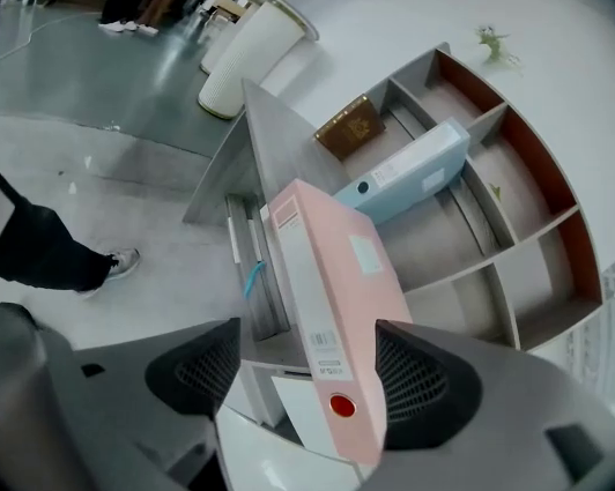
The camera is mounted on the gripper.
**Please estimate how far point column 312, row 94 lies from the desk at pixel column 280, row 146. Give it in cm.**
The distance is about 80.2 centimetres.

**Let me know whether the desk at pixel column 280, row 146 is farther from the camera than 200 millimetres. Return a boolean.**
true

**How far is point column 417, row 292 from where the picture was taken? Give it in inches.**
Estimated at 15.1 inches.

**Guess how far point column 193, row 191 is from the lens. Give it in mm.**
Around 857 millimetres.

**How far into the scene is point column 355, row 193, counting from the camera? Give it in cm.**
36.9 centimetres, roughly.

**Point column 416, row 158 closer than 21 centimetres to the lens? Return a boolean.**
false

